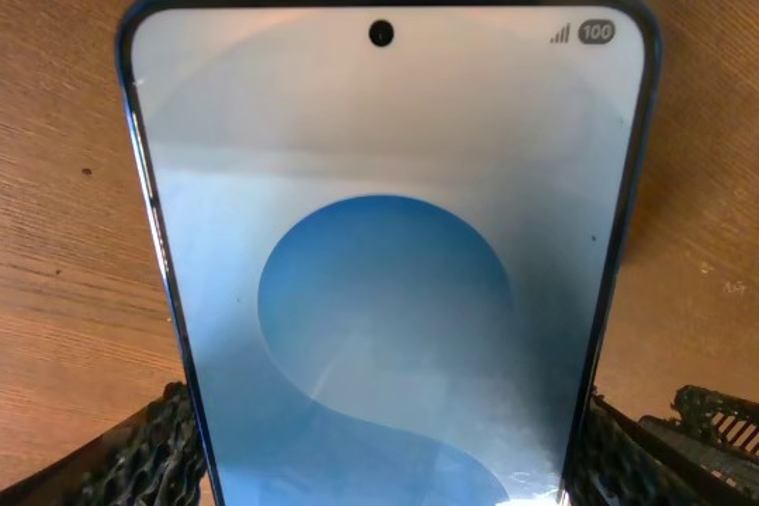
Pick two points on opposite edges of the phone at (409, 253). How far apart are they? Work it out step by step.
Real size ≈ 7.5 cm
Opposite edges: (158, 253), (619, 253)
Size in pixels = 619 - 158 = 461 px
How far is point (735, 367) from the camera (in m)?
0.374
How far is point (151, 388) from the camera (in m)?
0.266
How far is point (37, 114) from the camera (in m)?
0.197
